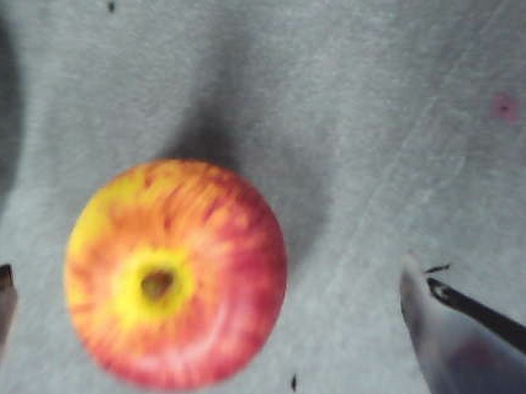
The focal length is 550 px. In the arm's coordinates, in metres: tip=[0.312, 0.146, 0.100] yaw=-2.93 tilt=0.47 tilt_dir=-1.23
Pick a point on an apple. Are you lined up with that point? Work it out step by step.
Apple: at (175, 272)
Where the gripper would land: (218, 274)
Gap right in the picture ≈ -0.012 m
Gap up in the picture ≈ 0.001 m
Picture right, in the arm's axes = (cos(yaw), sin(yaw)) = (cos(-2.93), sin(-2.93)) = (-0.978, -0.210)
Picture up, in the arm's axes = (-sin(yaw), cos(yaw)) = (0.210, -0.978)
Move = gap right × picture right + gap up × picture up = -0.012 × (-0.978, -0.210) + 0.001 × (0.210, -0.978) = (0.012, 0.002) m
Target = tip + move = (0.312, 0.146) + (0.012, 0.002) = (0.324, 0.148) m
Distance to move = √(0.012² + 0.002²) = 0.012 m
Lined up (within 0.02 m)? 0.012 < 0.02, so yes
